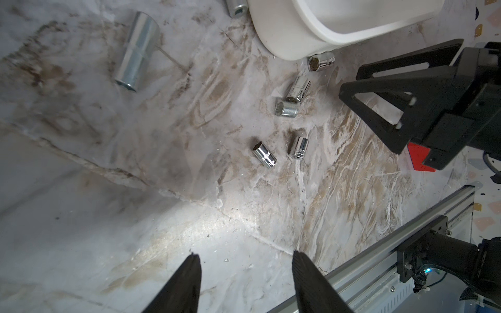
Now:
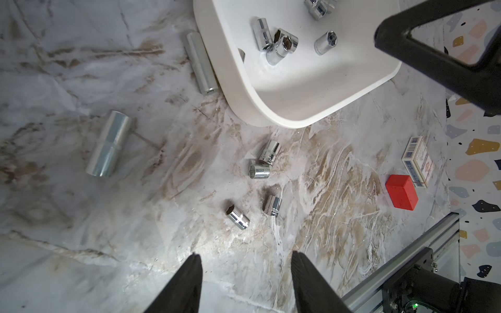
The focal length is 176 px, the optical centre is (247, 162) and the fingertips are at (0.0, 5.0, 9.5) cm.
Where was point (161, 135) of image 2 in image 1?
[188, 56]
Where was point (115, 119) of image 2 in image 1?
[144, 22]
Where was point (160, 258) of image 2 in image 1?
[188, 188]
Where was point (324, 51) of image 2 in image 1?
out of view
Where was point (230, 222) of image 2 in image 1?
[256, 161]
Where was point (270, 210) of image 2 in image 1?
[297, 151]
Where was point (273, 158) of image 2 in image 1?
[301, 99]
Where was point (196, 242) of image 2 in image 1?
[222, 177]
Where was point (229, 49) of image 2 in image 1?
out of view
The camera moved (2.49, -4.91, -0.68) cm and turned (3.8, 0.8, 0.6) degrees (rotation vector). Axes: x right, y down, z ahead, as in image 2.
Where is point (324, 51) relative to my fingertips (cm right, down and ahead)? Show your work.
In image 1: out of view, so can't triangulate
Depth by eye ≈ 23.1 cm
Right of the camera ≈ 10.1 cm
Down from the camera ≈ -13.7 cm
Offset = (right, down, depth) − fingertips = (10.1, -13.7, 23.1) − (0.0, 5.0, 9.5) = (10.1, -18.7, 13.6) cm
If I closed now, would that point be between the fingertips? no
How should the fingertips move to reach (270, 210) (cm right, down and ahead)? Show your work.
In image 1: (297, 151)
Lens distortion: small, but non-square pixels can throw off triangulation
Depth by eye ≈ 19.6 cm
Right of the camera ≈ 2.6 cm
Down from the camera ≈ 5.0 cm
Offset = (right, down, depth) − fingertips = (2.6, 5.0, 19.6) − (0.0, 5.0, 9.5) = (2.6, 0.0, 10.1) cm
If I closed now, would that point be between the fingertips? no
